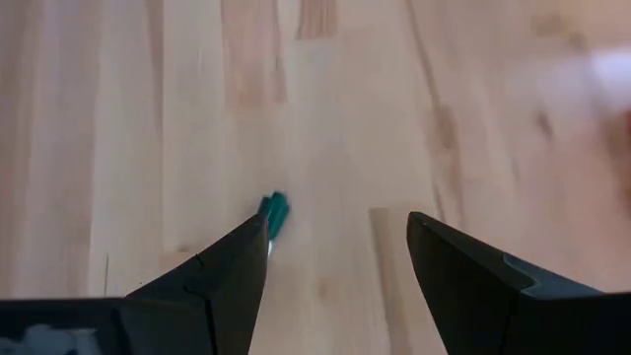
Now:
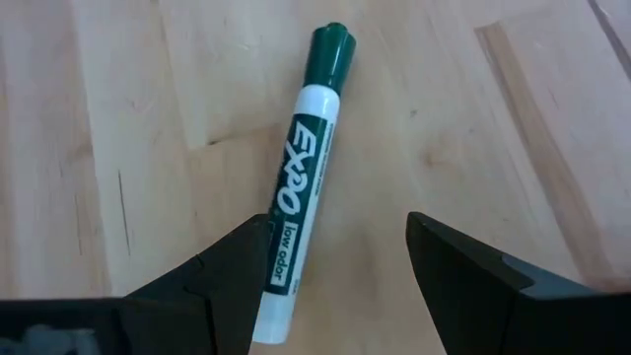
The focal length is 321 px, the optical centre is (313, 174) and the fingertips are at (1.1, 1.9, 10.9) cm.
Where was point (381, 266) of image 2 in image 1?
out of view
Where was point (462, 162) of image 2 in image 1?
[343, 297]
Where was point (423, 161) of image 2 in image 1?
[318, 290]
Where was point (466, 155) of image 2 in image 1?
[346, 293]
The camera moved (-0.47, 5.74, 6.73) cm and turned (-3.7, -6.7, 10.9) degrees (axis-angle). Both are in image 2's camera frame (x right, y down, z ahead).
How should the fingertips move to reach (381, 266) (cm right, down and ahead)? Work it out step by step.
Match in image 1: out of view, so can't triangulate
Estimated depth: about 11.6 cm
Right of the camera = (x - centre x) * depth / focal length = (381 - 313) * 11.6 / 321 = 2.5 cm
Down from the camera = (y - centre y) * depth / focal length = (266 - 174) * 11.6 / 321 = 3.3 cm
From the fingertips = (right, down, depth) - fingertips = (2.5, 3.3, 11.6) - (1.1, 1.9, 10.9) = (1.4, 1.4, 0.7) cm
Would the fingertips close on that exact spot? maybe
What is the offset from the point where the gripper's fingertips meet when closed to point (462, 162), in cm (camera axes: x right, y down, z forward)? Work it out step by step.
Match in image 1: (343, 297)
Lens distortion: small
Corrected for the turn = (343, 297) rotated by (3.7, 6.7, -10.9) degrees = (401, 265)
Disparity in y = 265 - 162 = 103 px
Pixels from centre = 265 - 174 = 91 px
Depth = (focal length * move down - pixels from centre * move ahead) / disparity = (321 * 5.74 - 91 * 6.73) / 103 = (1842.54 - 612.43) / 103 = 1230.11 / 103 = 11.9 cm
Right of the camera = (x - centre x) * depth / focal length = (462 - 313) * 11.9 / 321 = 5.5 cm
Down from the camera = (y - centre y) * depth / focal length = (162 - 174) * 11.9 / 321 = -0.4 cm
From the fingertips = (right, down, depth) - fingertips = (5.5, -0.4, 11.9) - (1.1, 1.9, 10.9) = (4.4, -2.3, 1.0) cm
Would the fingertips close on that exact spot? no
